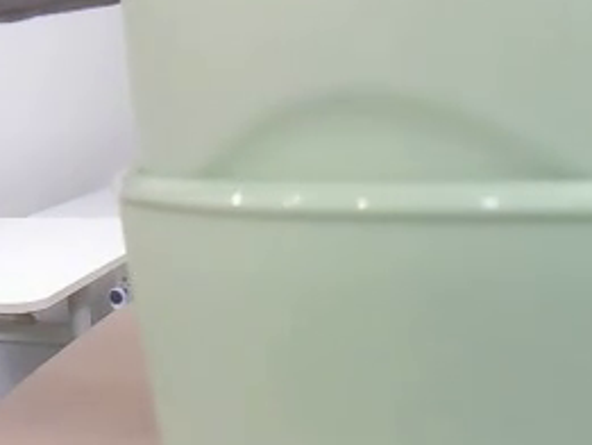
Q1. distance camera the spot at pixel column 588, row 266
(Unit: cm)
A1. 6 centimeters

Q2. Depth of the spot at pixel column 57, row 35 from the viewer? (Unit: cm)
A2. 267 centimeters

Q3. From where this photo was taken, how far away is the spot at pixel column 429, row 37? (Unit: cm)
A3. 6 centimeters

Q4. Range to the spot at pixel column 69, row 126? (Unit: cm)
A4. 278 centimeters

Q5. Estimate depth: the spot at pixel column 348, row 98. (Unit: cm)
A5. 6 centimeters

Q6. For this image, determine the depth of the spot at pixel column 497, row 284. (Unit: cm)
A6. 6 centimeters

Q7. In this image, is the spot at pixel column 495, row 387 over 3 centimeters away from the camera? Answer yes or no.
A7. yes

